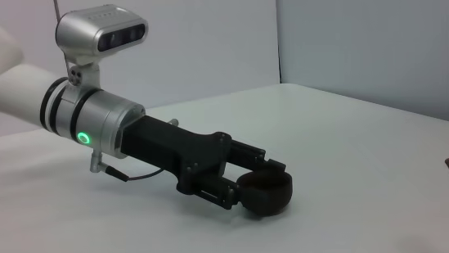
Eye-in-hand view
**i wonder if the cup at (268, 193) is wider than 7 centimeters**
no

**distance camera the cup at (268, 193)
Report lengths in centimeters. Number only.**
42.4

